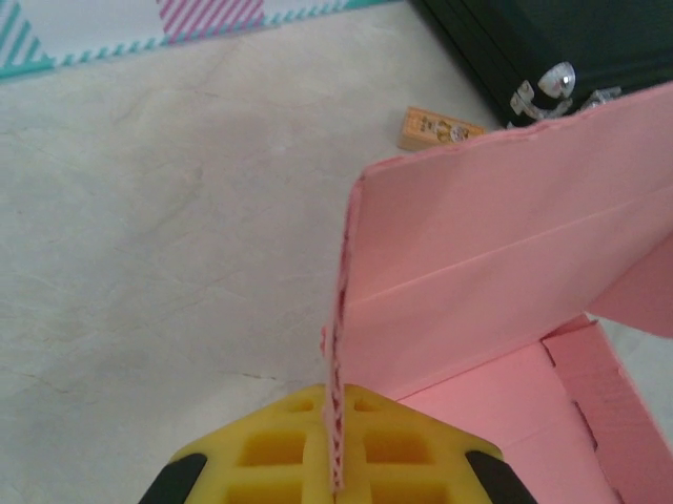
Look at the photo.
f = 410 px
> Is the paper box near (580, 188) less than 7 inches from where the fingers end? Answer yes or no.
yes
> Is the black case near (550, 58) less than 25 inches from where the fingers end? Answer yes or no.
yes
